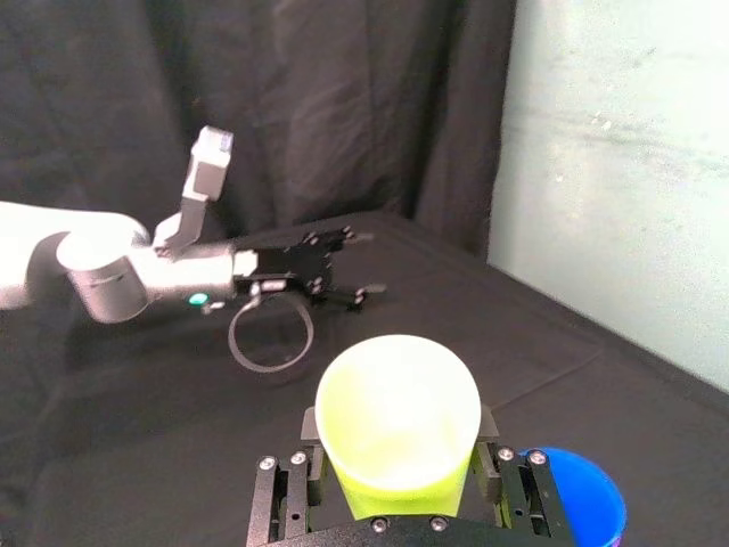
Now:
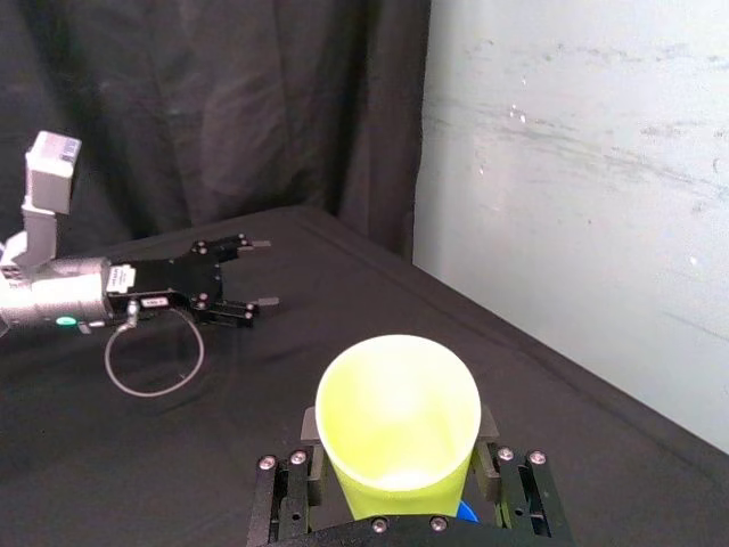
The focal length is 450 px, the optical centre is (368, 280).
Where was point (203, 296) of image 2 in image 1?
[318, 281]
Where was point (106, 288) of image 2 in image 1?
[233, 271]
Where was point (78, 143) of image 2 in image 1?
[230, 138]
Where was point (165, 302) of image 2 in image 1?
[282, 286]
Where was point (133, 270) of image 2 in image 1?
[256, 255]
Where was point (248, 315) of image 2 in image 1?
[358, 300]
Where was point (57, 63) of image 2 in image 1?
[175, 79]
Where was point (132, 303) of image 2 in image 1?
[255, 286]
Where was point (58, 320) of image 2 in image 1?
[191, 299]
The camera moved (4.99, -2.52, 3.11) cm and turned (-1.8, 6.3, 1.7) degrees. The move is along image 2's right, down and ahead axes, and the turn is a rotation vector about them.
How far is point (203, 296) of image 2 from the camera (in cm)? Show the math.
In image 1: (318, 281)
Lens distortion: small
Corrected for the turn = (318, 281) rotated by (1.8, -6.3, -1.7) degrees = (267, 269)
Disparity in x = 267 − 203 = 64 px
Pixels from centre = 267 − 368 = -101 px
Depth = (focal length × move right − pixels from centre × move ahead) / disparity = (450 × 4.99 − (-101) × 3.11) / 64 = (2245.5 − (-314.11)) / 64 = 2559.61 / 64 = 40.0 cm
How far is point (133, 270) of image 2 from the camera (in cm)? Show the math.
In image 1: (256, 255)
Lens distortion: small
Corrected for the turn = (256, 255) rotated by (1.8, -6.3, -1.7) degrees = (200, 244)
Disparity in x = 200 − 133 = 67 px
Pixels from centre = 200 − 368 = -168 px
Depth = (focal length × move right − pixels from centre × move ahead) / disparity = (450 × 4.99 − (-168) × 3.11) / 67 = (2245.5 − (-522.48)) / 67 = 2767.98 / 67 = 41.3 cm
